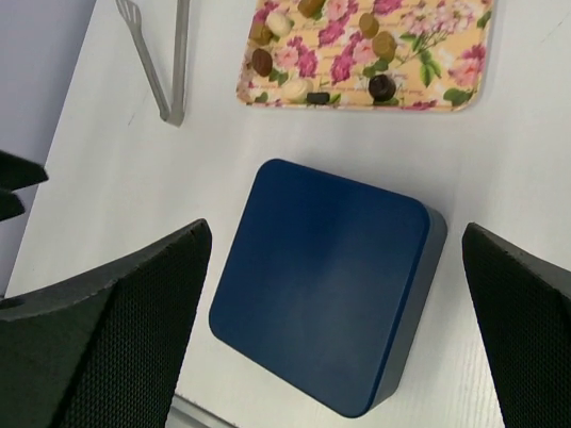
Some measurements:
[request] Of the left or right border of the picture, which does the small dark chocolate near x=381, y=86 sit away from?
[reply] left
[request] A snug case is made for the small dark chocolate near x=381, y=86 and another for the blue box near x=321, y=297. Which case should the gripper reach for to store the small dark chocolate near x=381, y=86, the bigger box or the smaller box?
[reply] the smaller box
[request] Moving the tray near x=434, y=7 which way, right or left, would make it less off-centre in the picture?
[reply] left
